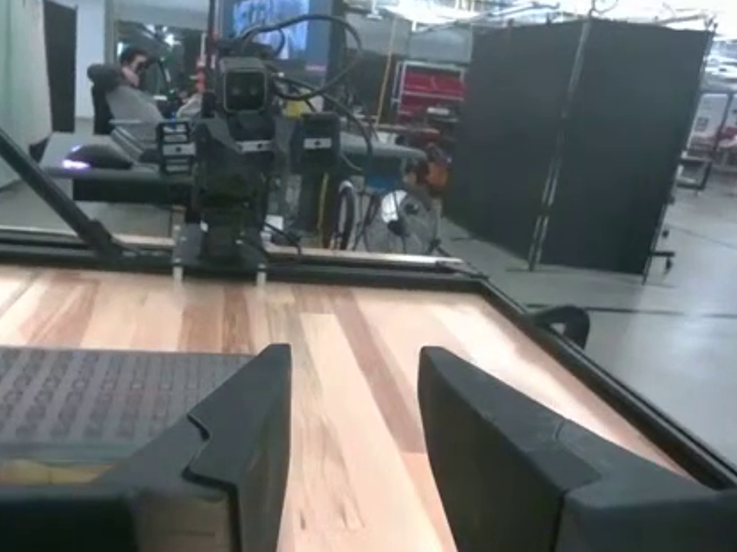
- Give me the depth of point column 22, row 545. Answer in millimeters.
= 34
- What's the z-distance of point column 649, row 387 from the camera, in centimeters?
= 265.9
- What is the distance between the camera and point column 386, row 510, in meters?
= 0.375
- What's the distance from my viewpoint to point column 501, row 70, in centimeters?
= 420.9
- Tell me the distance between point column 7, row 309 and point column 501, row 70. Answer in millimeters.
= 4160
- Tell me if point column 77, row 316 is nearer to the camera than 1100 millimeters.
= yes
